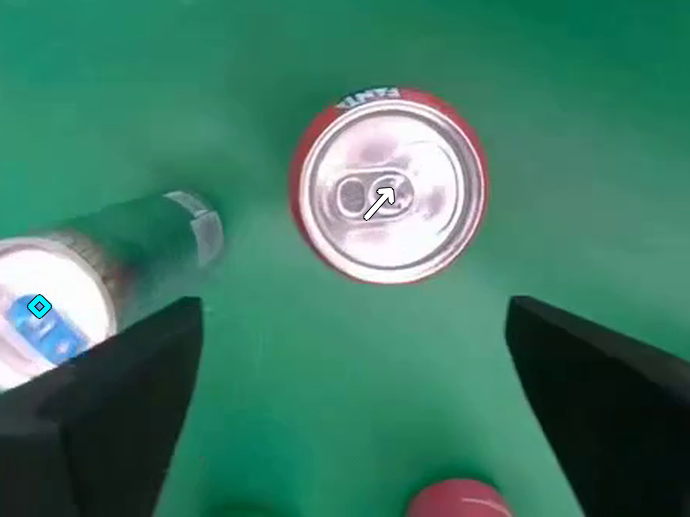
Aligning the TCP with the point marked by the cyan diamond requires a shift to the left.
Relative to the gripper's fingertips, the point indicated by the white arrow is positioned one centimetre right, two centimetres up and five centimetres forward.
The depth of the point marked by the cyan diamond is fifteen centimetres.
